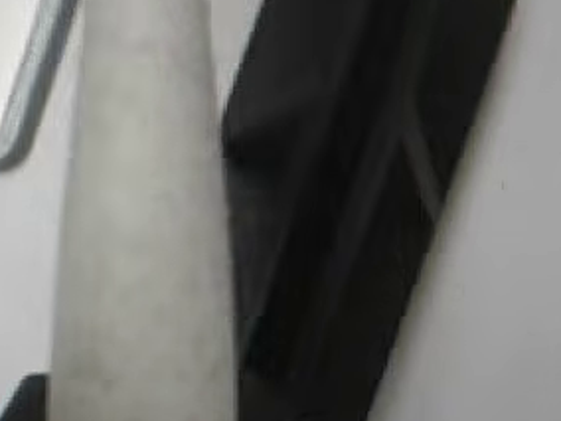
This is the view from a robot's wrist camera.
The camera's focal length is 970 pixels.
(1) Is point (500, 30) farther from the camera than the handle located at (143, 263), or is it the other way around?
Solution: Point (500, 30) is deeper.
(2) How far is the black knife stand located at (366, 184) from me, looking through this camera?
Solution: Roughly 20.5 cm.
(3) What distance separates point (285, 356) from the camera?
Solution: It's 20.9 cm away.
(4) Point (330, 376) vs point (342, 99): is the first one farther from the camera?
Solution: yes
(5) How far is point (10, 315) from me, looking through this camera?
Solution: Point (10, 315) sits about 32.2 cm away.
